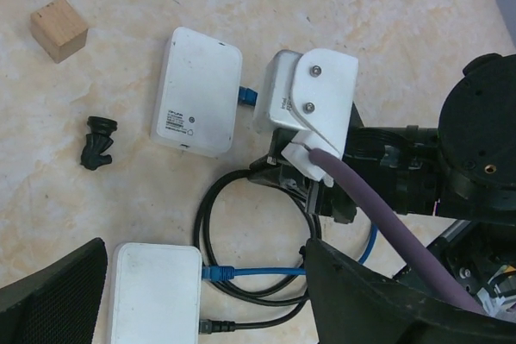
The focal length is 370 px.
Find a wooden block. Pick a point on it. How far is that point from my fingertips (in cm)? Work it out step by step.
Where the fingertips would meet: at (205, 248), depth ≈ 14.9 cm
Wooden block: at (59, 28), depth ≈ 27.6 cm
Ahead = object depth − fingertip depth = 27.6 − 14.9 = 12.7 cm
Right of the fingertips ≈ -11.0 cm
Down from the fingertips ≈ -14.8 cm
Total distance = √(ahead² + right² + down²) = √(12.7² + (-11.0)² + (-14.8)²) = 22.4 cm
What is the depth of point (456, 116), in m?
0.157
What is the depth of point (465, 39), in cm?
52.8
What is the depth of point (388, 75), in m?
0.455
